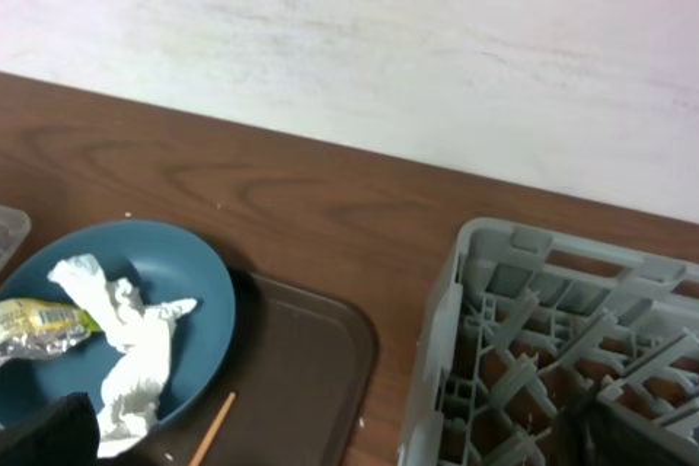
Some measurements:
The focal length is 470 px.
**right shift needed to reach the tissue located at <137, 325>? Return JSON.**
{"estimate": false}

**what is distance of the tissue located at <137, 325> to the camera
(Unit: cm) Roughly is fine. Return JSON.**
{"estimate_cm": 39}

